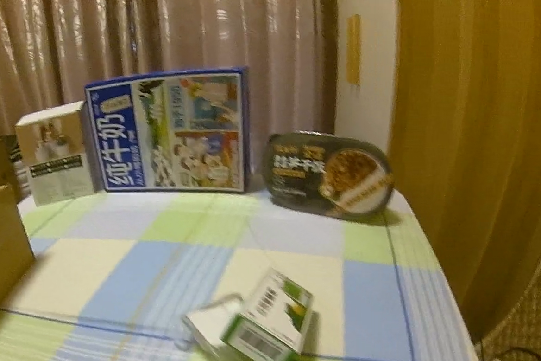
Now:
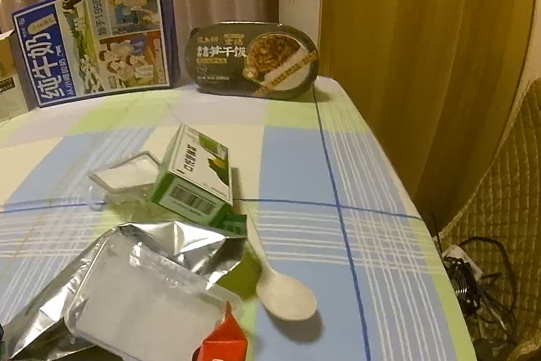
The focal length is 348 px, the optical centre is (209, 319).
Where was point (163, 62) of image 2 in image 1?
[239, 166]
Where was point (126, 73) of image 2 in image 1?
[200, 172]
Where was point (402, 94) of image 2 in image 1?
[460, 206]
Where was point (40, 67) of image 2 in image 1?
[110, 149]
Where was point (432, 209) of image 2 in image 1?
[477, 316]
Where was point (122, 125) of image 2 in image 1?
[199, 239]
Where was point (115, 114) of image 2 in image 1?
[190, 221]
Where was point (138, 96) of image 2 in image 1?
[211, 199]
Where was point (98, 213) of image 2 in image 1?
[185, 354]
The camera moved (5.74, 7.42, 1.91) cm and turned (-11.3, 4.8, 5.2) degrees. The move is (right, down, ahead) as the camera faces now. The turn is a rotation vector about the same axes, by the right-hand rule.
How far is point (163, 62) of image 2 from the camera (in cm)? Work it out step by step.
In image 1: (239, 166)
Lens distortion: too large to triangulate
Depth ≈ 47.3 cm
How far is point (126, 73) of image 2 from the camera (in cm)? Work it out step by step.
In image 1: (200, 172)
Lens distortion: too large to triangulate
Depth ≈ 49.0 cm
